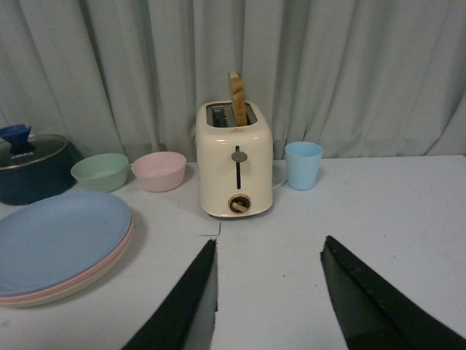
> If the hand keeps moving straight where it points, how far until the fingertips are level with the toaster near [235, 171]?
13.2 in
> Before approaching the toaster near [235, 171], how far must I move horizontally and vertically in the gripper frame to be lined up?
0.2 in to the left and 6.1 in down
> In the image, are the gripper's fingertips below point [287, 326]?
no
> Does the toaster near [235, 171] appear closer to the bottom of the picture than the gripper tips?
no
